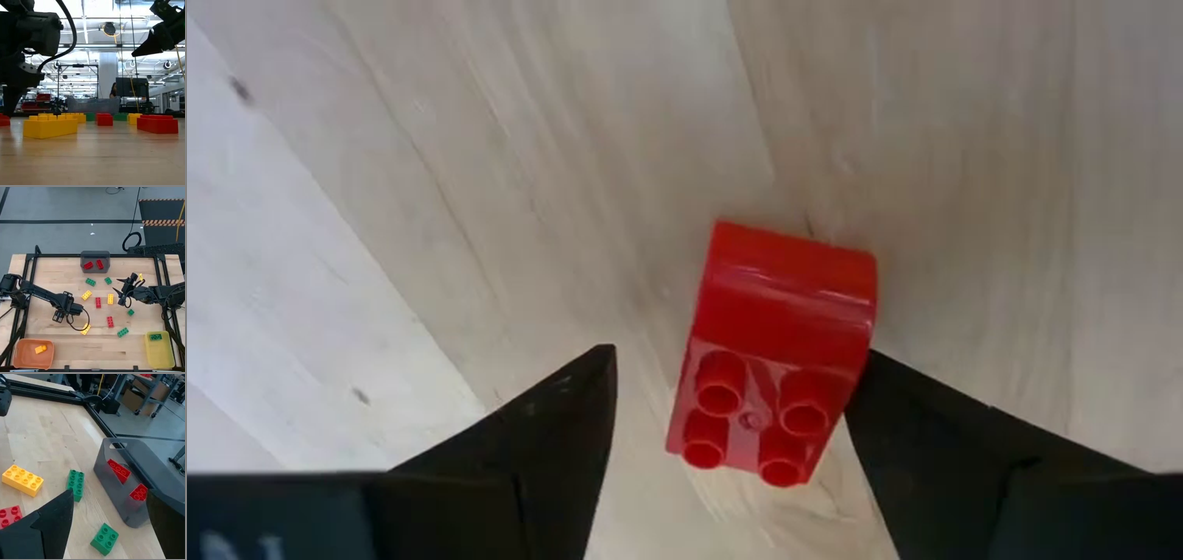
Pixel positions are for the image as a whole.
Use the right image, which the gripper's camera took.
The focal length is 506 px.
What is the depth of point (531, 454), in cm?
6.2
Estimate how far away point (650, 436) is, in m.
0.132
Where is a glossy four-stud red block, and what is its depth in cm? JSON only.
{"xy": [777, 361], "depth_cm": 9.0}
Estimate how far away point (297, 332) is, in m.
0.133
